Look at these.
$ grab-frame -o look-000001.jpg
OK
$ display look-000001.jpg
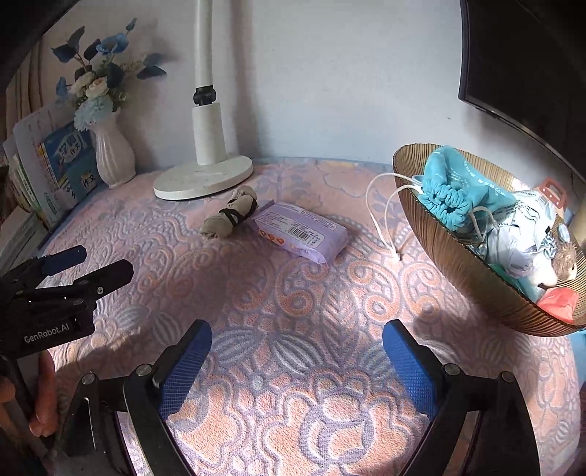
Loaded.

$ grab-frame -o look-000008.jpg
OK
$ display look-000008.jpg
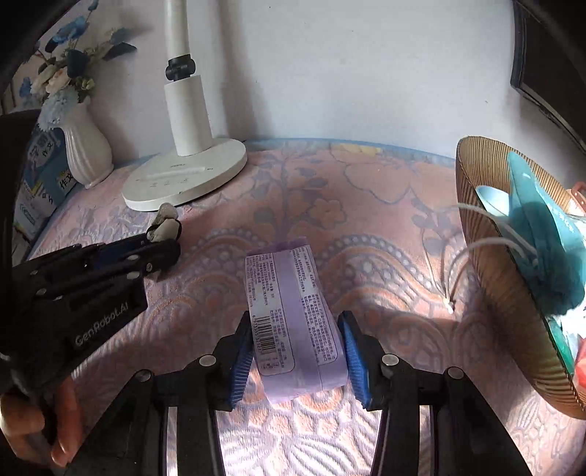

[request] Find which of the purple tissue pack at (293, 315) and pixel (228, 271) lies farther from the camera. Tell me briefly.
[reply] Farther: pixel (228, 271)
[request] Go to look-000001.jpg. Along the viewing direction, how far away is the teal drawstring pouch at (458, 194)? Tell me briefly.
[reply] I'd say 9.9 cm.
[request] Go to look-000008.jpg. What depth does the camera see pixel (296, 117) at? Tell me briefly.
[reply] Close to 26.9 cm.
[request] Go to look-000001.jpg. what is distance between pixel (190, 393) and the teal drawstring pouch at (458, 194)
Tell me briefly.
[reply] That's roughly 20.0 cm.
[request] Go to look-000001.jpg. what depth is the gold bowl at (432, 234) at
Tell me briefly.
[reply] Its depth is about 12.2 cm.
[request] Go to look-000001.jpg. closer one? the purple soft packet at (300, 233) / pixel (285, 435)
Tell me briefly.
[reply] Pixel (285, 435) is closer to the camera.
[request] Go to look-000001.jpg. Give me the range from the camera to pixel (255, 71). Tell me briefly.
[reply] It's 27.3 cm away.
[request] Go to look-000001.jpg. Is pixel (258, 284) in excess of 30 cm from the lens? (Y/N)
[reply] N.
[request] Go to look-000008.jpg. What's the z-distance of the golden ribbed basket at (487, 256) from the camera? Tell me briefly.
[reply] Depth: 8.0 cm.
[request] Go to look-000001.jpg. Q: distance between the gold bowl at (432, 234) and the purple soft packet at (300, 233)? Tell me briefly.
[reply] My estimate is 10.2 cm.
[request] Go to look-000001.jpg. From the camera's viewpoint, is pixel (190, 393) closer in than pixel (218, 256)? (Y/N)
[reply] Y.
